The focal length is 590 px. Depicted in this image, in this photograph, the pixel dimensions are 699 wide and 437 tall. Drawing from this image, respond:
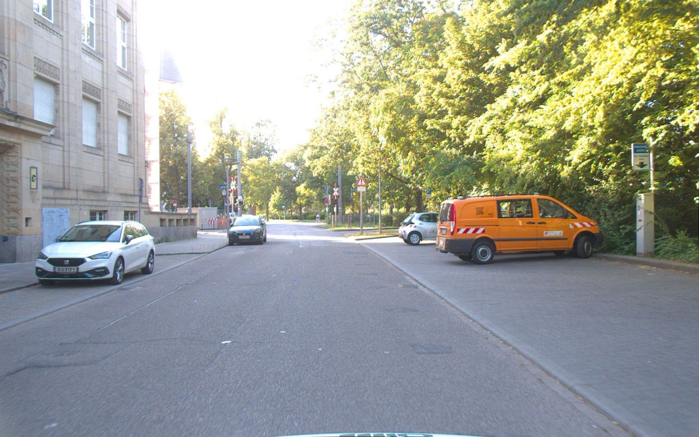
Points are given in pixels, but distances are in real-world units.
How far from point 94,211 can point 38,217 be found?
4.63 m

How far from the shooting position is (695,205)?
56.4 feet

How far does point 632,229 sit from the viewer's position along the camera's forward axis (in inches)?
702

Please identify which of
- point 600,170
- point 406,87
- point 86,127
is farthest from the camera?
point 406,87

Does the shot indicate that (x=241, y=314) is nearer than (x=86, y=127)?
Yes

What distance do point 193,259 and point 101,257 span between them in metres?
8.38

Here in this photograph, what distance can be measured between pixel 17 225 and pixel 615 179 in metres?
17.9

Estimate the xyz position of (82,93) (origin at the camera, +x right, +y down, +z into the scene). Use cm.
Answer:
(-1020, -432, 2195)

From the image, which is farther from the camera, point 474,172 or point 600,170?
point 474,172

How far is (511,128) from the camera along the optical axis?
2142 cm

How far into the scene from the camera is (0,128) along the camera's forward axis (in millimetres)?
16413

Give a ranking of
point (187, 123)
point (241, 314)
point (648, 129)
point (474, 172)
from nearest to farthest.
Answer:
point (241, 314)
point (648, 129)
point (474, 172)
point (187, 123)

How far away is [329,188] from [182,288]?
57.7 meters

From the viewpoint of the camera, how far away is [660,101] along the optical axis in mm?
17926

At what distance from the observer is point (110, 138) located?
79.7 feet

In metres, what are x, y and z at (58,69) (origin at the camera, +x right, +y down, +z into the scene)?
(-10.25, -4.80, 20.33)

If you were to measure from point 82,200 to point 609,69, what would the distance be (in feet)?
59.3

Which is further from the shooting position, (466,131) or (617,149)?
(466,131)

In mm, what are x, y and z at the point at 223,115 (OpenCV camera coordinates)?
(-17012, -12302, 76100)

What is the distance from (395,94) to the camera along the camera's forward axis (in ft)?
106

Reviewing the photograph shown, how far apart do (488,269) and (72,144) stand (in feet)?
49.7

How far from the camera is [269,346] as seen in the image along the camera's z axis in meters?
6.95

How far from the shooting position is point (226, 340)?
7381 mm
